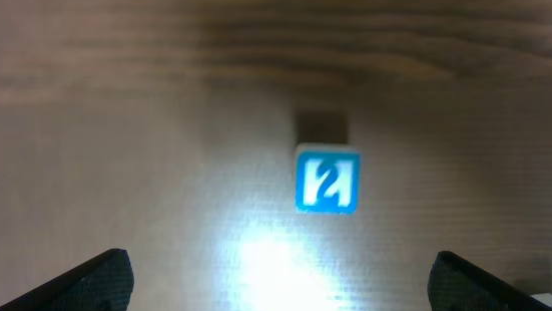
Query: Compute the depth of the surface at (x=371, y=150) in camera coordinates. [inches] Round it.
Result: 7 in
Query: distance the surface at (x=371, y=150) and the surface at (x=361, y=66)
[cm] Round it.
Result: 5 cm
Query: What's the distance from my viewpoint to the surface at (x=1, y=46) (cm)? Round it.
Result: 18 cm
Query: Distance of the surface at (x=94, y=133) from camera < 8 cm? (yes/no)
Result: No
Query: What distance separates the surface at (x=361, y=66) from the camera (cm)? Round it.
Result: 18 cm
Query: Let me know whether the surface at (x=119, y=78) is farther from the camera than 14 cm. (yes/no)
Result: Yes
